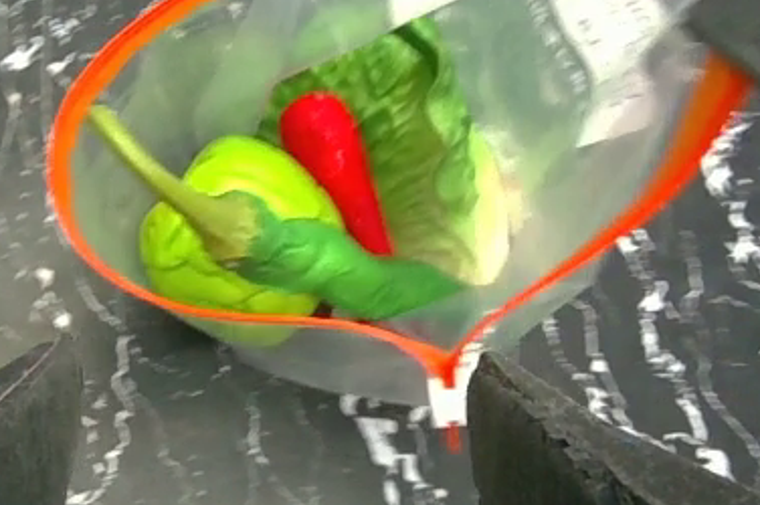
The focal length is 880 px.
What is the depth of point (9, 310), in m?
0.40
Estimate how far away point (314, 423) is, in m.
0.43
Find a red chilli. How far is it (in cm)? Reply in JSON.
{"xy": [334, 164], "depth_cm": 31.5}
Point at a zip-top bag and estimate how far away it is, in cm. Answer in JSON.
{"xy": [573, 3], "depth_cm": 20.6}
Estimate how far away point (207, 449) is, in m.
0.41
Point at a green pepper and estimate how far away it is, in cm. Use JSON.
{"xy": [239, 235], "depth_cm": 24.9}
